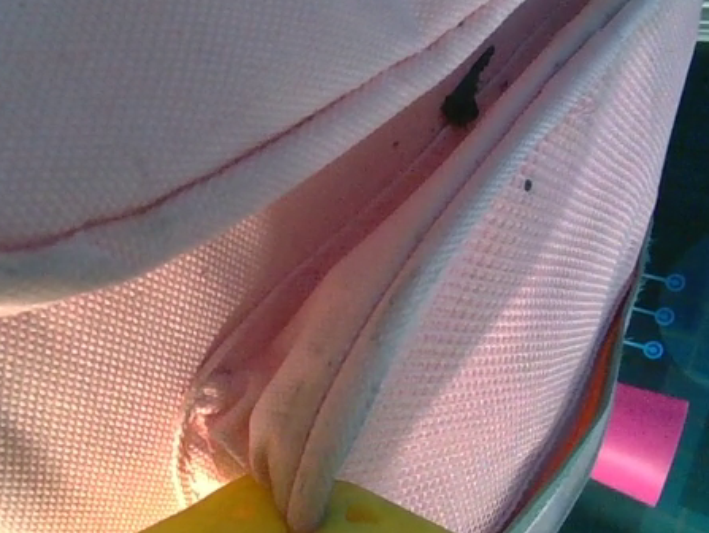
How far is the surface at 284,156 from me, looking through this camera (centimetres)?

8.6 centimetres

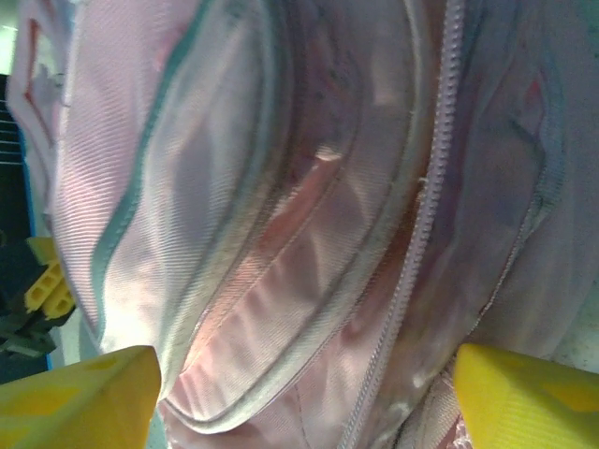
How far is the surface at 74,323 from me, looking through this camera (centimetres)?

47.7 centimetres

